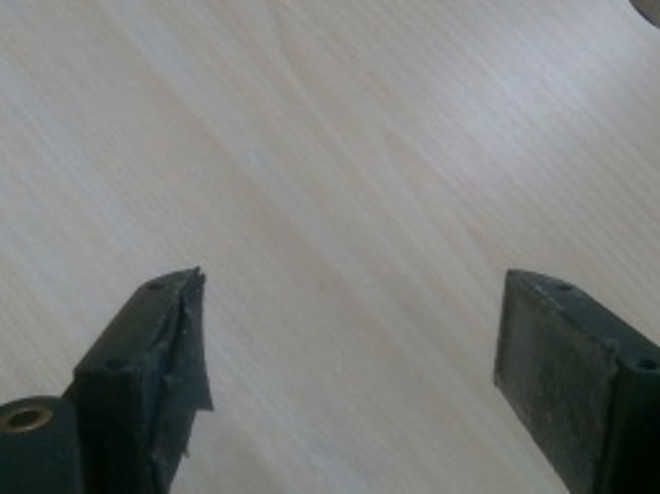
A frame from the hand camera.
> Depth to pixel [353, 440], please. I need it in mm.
about 173 mm
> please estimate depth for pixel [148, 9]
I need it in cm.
about 22 cm
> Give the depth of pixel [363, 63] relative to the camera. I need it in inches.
about 10 in
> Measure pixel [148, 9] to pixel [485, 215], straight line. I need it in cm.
about 16 cm
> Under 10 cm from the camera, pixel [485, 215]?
nope
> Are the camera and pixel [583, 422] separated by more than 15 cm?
nope
